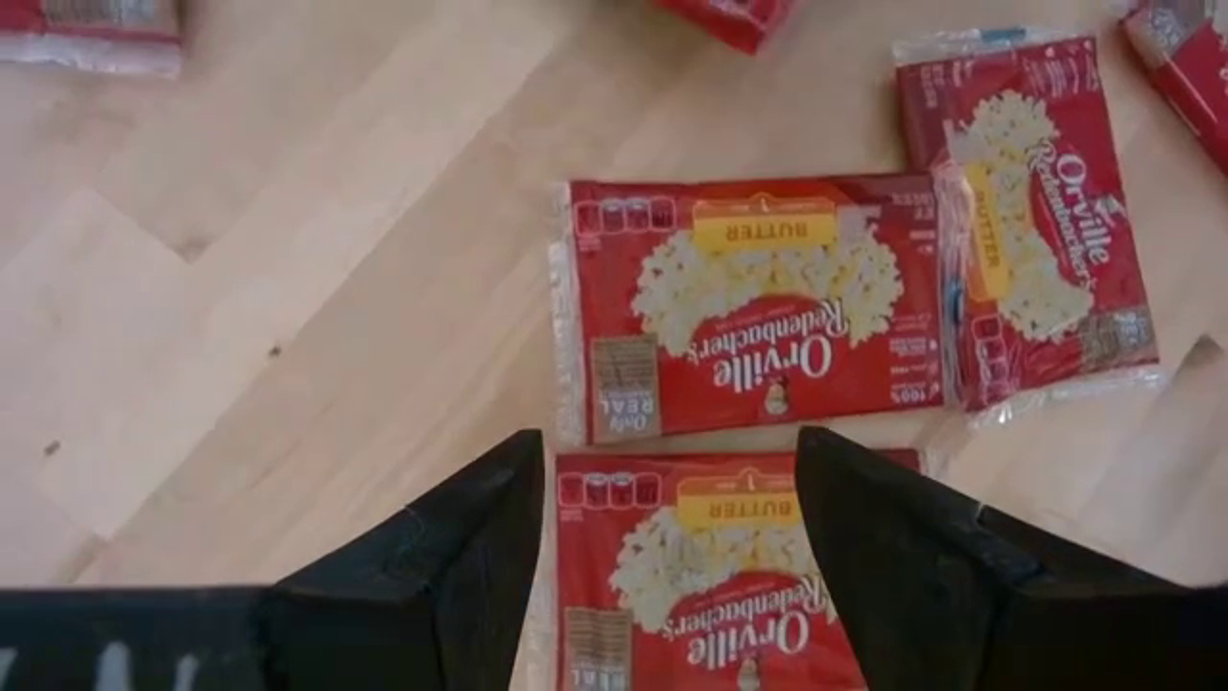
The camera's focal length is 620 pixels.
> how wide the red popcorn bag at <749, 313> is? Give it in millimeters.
~100 mm
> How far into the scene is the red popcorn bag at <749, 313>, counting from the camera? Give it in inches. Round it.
~10 in
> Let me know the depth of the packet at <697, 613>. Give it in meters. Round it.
~0.25 m
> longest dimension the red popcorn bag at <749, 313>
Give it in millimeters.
~166 mm
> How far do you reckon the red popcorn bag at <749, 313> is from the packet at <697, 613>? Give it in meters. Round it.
~0.12 m
